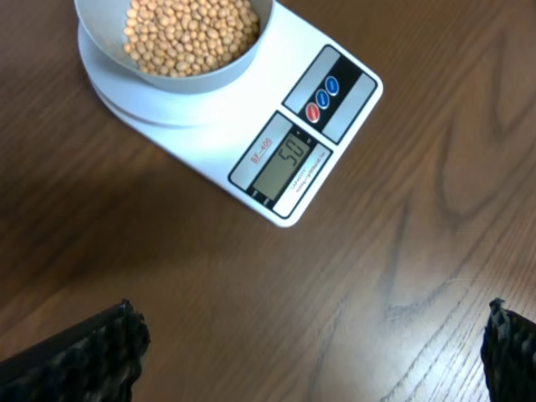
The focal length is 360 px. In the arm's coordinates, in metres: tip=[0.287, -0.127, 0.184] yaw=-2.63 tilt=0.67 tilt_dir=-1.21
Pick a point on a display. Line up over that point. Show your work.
Display: pixel (290, 154)
Where the gripper would land: (285, 295)
Offset right in the image ≈ -0.001 m
Offset up in the image ≈ 0.107 m
Image right, in the arm's axes = (cos(yaw), sin(yaw)) = (cos(-2.63), sin(-2.63)) = (-0.872, -0.490)
Image up, in the arm's axes = (-sin(yaw), cos(yaw)) = (0.490, -0.872)
Move = offset right * image right + offset up * image up = -0.001 * (-0.872, -0.490) + 0.107 * (0.490, -0.872) = (0.053, -0.093) m
New position = tip + move = (0.287, -0.127) + (0.053, -0.093) = (0.340, -0.220) m
Length of the move = sqrt(0.053^2 + (-0.093)^2) = 0.107 m
Lined up before moving (within 0.02 m)? 0.107 >= 0.02, so no
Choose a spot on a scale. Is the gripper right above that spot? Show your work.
Scale: pixel (261, 133)
Where the gripper would land: (285, 295)
Offset right in the image ≈ -0.023 m
Offset up in the image ≈ 0.121 m
Image right, in the arm's axes = (cos(yaw), sin(yaw)) = (cos(-2.63), sin(-2.63)) = (-0.872, -0.490)
Image up, in the arm's axes = (-sin(yaw), cos(yaw)) = (0.490, -0.872)
Move = offset right * image right + offset up * image up = -0.023 * (-0.872, -0.490) + 0.121 * (0.490, -0.872) = (0.079, -0.094) m
New position = tip + move = (0.287, -0.127) + (0.079, -0.094) = (0.366, -0.221) m
Length of the move = sqrt(0.079^2 + (-0.094)^2) = 0.123 m
Lined up (within 0.02 m)? 0.123 >= 0.02, so no
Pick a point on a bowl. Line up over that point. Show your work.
Bowl: pixel (105, 31)
Where the gripper would land: (285, 295)
Offset right in the image ≈ -0.123 m
Offset up in the image ≈ 0.164 m
Image right, in the arm's axes = (cos(yaw), sin(yaw)) = (cos(-2.63), sin(-2.63)) = (-0.872, -0.490)
Image up, in the arm's axes = (-sin(yaw), cos(yaw)) = (0.490, -0.872)
Move = offset right * image right + offset up * image up = -0.123 * (-0.872, -0.490) + 0.164 * (0.490, -0.872) = (0.188, -0.083) m
New position = tip + move = (0.287, -0.127) + (0.188, -0.083) = (0.475, -0.210) m
Length of the move = sqrt(0.188^2 + (-0.083)^2) = 0.206 m
Lined up before moving (within 0.02 m)? 0.206 >= 0.02, so no
